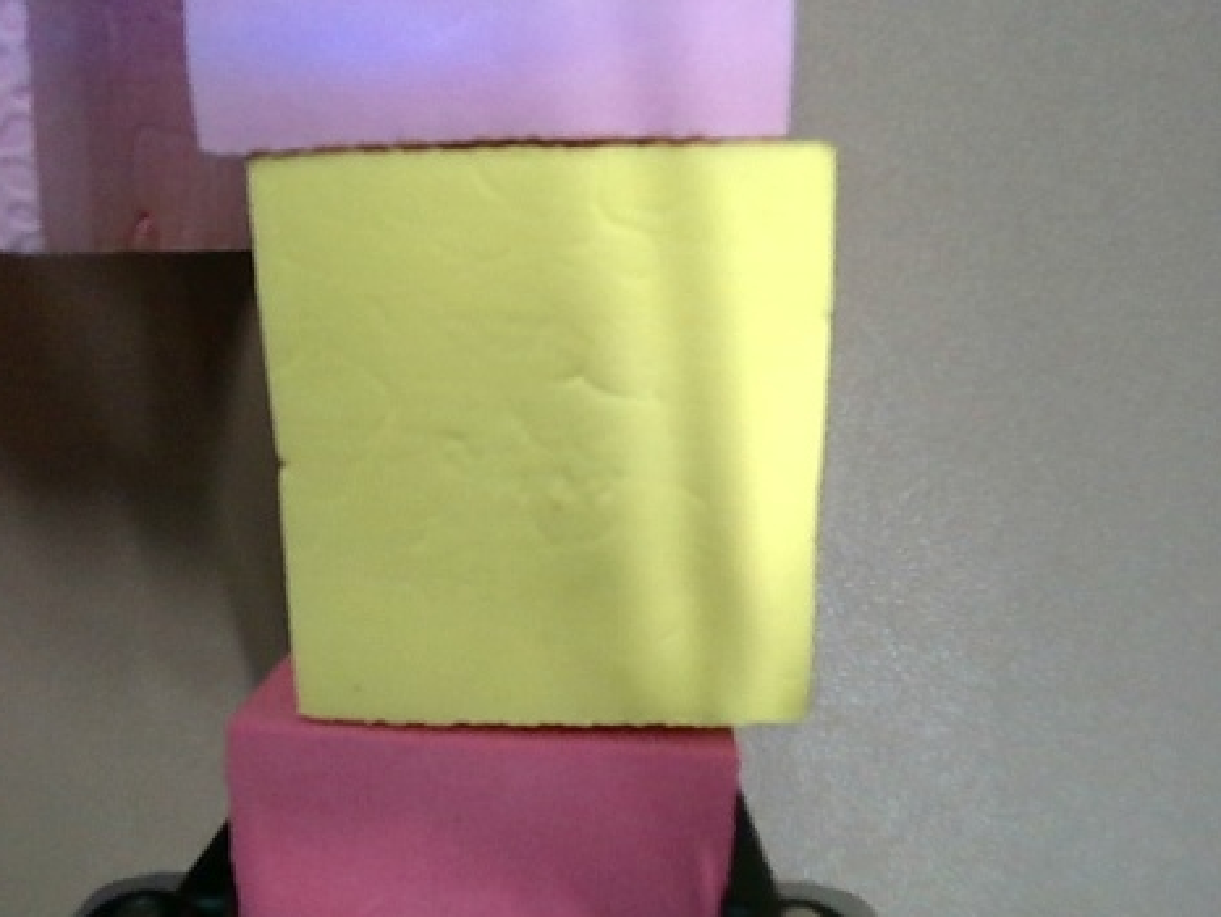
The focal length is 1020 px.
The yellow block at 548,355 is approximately 2.3 inches in width.
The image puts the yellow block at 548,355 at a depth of 4.1 inches.
